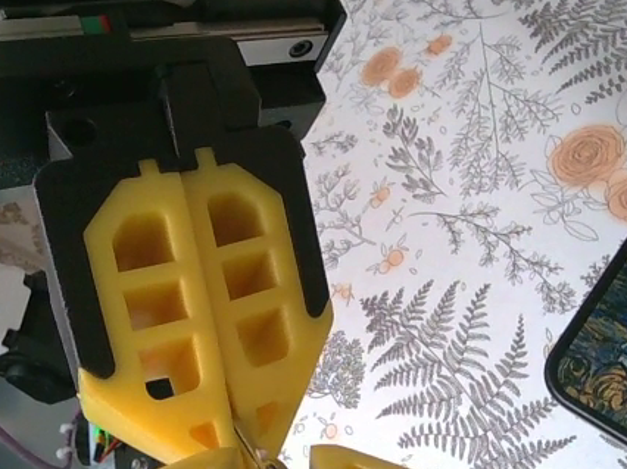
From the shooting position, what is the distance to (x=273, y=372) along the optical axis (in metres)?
0.112

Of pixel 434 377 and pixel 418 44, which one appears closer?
pixel 434 377

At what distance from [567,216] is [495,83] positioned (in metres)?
0.127

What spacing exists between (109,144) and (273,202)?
0.109 ft

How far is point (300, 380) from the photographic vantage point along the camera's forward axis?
11.4 cm

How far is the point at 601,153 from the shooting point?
1.104ft

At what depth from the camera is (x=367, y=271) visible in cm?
40.7

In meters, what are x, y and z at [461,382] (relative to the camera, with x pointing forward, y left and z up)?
(0.323, -0.082, -0.083)

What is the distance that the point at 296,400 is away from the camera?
114 mm

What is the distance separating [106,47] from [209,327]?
0.058 meters

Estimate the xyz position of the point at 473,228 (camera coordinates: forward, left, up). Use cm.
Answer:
(36.7, -9.9, 0.3)

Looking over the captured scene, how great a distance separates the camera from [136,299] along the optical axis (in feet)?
0.338

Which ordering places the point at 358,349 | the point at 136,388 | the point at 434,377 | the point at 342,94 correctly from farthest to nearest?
the point at 342,94 > the point at 358,349 > the point at 434,377 > the point at 136,388

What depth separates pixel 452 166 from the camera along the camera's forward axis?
402mm

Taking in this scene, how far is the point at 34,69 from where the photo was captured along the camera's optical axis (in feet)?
0.330

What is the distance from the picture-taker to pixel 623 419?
18.9 cm

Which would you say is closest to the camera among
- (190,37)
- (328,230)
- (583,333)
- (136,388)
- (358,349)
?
(136,388)

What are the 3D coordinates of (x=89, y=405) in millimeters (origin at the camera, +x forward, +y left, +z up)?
(100, 40, -31)

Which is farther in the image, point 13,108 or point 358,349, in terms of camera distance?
point 358,349

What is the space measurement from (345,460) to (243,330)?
0.038 meters

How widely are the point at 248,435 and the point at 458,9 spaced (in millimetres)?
448

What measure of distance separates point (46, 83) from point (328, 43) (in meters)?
0.071

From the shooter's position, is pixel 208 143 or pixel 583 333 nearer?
pixel 208 143
